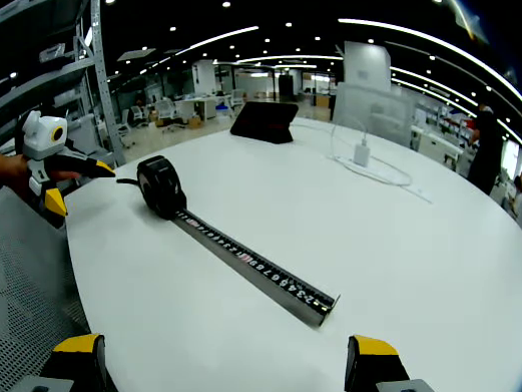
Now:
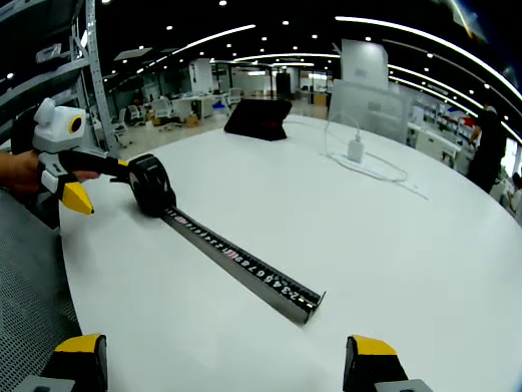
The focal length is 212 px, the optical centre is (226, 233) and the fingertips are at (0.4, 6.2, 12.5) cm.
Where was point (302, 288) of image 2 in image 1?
[317, 292]
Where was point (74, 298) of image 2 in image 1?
[83, 300]
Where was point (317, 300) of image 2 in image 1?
[331, 303]
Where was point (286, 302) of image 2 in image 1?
[301, 305]
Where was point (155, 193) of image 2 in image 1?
[167, 196]
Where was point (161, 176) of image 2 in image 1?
[173, 178]
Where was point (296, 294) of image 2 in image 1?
[310, 297]
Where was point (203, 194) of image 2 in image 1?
[213, 196]
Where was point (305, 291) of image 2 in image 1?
[319, 294]
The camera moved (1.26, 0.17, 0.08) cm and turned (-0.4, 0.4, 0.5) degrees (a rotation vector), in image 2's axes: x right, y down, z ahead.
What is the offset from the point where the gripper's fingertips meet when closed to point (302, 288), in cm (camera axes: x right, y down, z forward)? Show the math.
Match in image 1: (317, 292)
Lens distortion: too large to triangulate
Depth by eye ≈ 16.9 cm
Right of the camera ≈ 6.5 cm
Down from the camera ≈ 4.8 cm
Offset = (right, down, depth) − fingertips = (6.5, 4.8, 16.9) − (0.4, 6.2, 12.5) = (6.1, -1.4, 4.4) cm
If I closed now, would that point be between the fingertips? no
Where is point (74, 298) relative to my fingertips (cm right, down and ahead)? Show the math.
Match in image 1: (83, 300)
Lens distortion: too large to triangulate
Depth by eye ≈ 18.6 cm
Right of the camera ≈ -17.1 cm
Down from the camera ≈ 7.3 cm
Offset = (right, down, depth) − fingertips = (-17.1, 7.3, 18.6) − (0.4, 6.2, 12.5) = (-17.5, 1.1, 6.1) cm
If I closed now, would that point be between the fingertips? no
